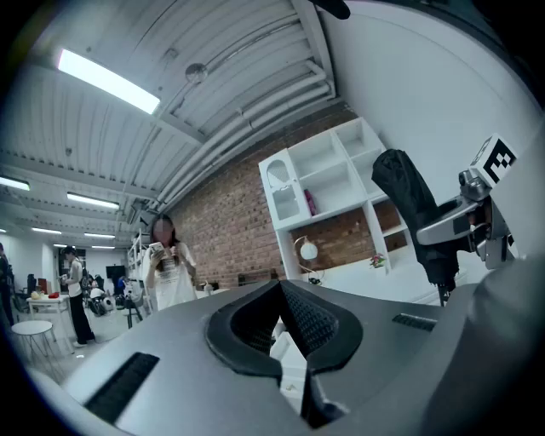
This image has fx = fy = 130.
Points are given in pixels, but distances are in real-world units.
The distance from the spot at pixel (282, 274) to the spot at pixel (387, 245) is 1.0 m.
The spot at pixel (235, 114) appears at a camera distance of 1.4 m.
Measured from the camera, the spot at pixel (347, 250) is 1.0 m away.
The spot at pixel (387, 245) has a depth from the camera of 0.8 m.
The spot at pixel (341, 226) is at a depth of 1.1 m.
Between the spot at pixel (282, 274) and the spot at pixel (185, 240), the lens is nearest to the spot at pixel (282, 274).
